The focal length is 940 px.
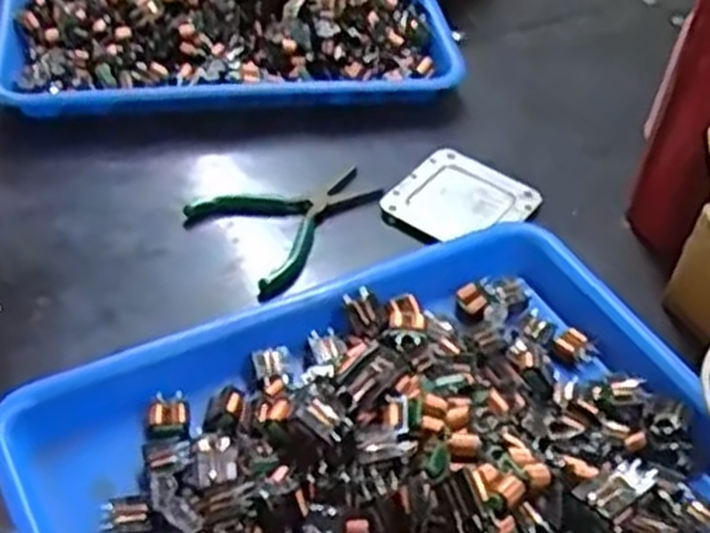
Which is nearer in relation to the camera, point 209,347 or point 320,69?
point 209,347

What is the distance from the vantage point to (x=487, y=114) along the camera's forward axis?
0.69 meters

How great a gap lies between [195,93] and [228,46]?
4.5cm

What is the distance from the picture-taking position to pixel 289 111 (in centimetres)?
67.1

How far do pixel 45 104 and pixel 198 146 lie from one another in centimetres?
10.7

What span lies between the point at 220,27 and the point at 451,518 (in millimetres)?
438

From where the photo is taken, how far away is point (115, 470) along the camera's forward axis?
0.48 meters

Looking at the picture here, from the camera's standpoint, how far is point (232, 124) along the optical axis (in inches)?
25.92

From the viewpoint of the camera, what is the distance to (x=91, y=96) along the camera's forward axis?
0.64m

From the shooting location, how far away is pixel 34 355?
1.656 feet

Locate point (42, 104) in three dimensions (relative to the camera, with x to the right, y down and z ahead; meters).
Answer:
(-0.212, -0.110, 0.637)

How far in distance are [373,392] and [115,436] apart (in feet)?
0.46

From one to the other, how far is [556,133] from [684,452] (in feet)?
0.97

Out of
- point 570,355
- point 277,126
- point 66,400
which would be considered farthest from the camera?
point 277,126

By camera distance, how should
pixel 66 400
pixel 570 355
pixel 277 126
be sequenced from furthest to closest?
1. pixel 277 126
2. pixel 570 355
3. pixel 66 400

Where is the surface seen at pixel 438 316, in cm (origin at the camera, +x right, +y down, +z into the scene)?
(4.7, 2.8, 53.2)

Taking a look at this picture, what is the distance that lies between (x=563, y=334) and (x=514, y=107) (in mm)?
230

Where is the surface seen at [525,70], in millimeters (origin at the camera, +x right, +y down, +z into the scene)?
(127, -146, 713)

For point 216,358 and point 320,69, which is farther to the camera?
point 320,69

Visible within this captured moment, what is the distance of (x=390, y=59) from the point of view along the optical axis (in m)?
0.70

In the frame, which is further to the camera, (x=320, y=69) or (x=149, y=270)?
(x=320, y=69)

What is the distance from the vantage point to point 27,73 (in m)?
0.65

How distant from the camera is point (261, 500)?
1.306ft
